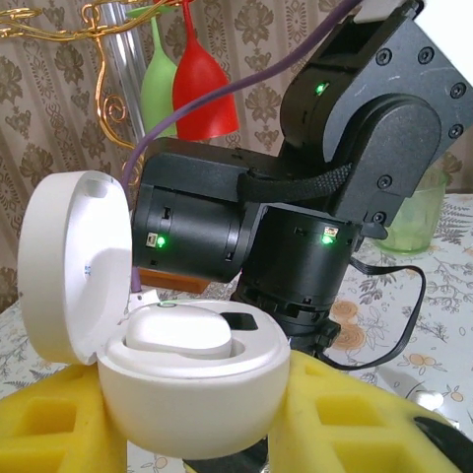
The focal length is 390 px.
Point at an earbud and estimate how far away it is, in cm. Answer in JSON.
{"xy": [181, 329], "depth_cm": 7.2}
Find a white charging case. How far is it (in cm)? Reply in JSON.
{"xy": [181, 406], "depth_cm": 6.2}
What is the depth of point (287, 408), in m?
0.069
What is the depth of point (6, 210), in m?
0.567
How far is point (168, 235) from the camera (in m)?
0.186
